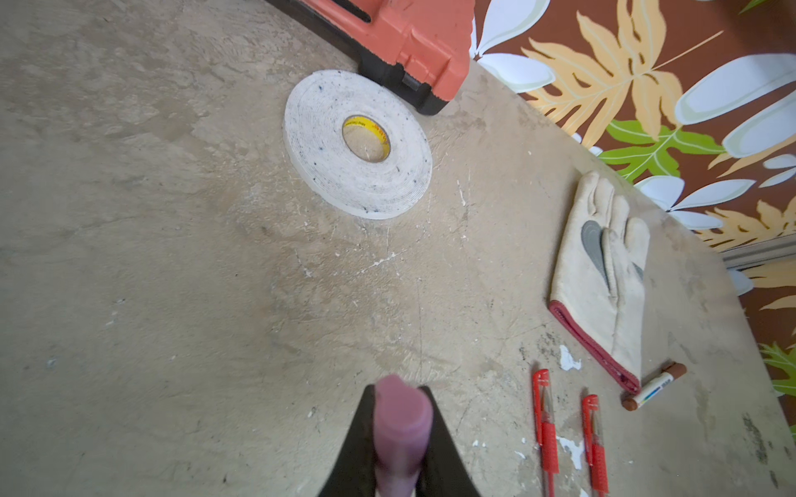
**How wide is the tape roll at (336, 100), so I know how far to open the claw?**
4.6 in

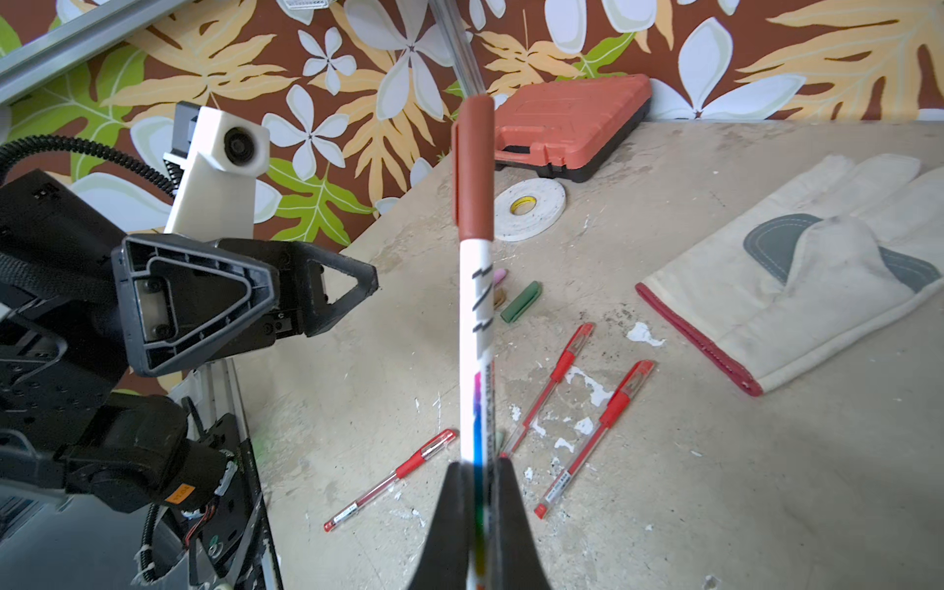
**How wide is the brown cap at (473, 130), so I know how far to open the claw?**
0.5 in

